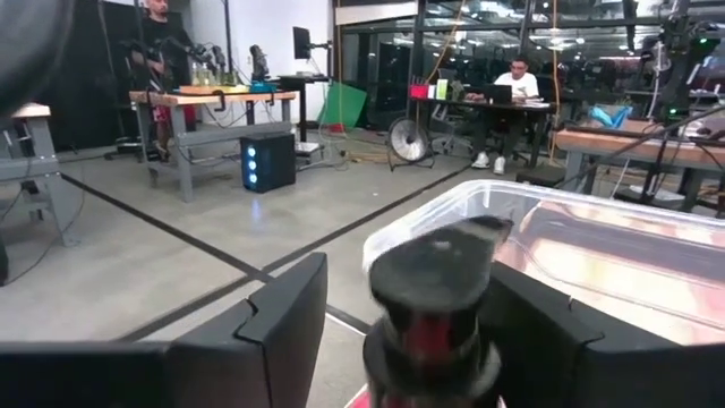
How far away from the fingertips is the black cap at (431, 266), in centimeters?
3.9
